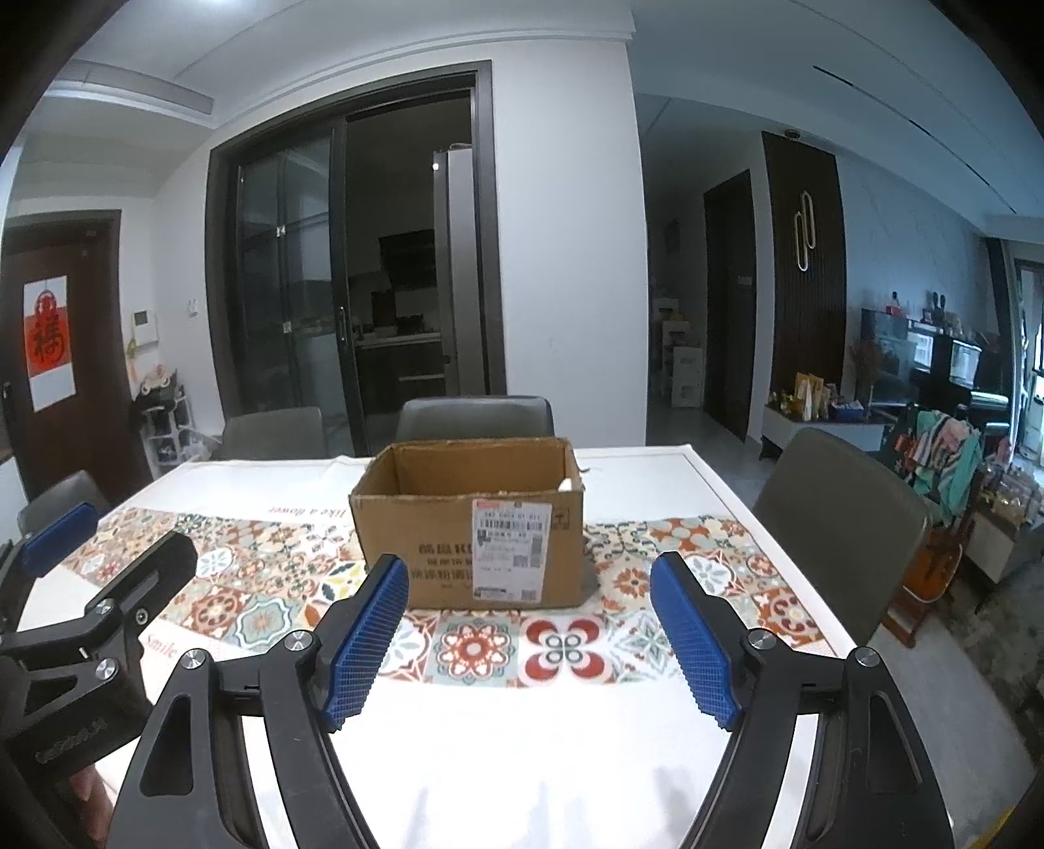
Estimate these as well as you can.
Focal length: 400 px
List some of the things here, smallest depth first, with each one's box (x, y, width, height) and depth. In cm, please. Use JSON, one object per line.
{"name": "brown cardboard box", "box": [350, 438, 235, 171], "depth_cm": 36.4}
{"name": "gray chair", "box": [753, 428, 177, 217], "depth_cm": 40.1}
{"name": "patterned tablecloth", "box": [65, 507, 758, 180], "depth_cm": 44.6}
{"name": "gray chair", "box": [395, 396, 160, 45], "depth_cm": 89.1}
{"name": "gray chair", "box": [212, 407, 116, 53], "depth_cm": 90.8}
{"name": "gray refrigerator", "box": [432, 145, 57, 250], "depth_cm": 163.3}
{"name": "black glass sliding door", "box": [234, 129, 124, 326], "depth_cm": 169.4}
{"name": "dark wooden door", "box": [763, 133, 84, 259], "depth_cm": 205.9}
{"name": "dark wooden door", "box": [704, 171, 52, 269], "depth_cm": 248.7}
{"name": "white storage box", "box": [671, 345, 32, 63], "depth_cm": 340.9}

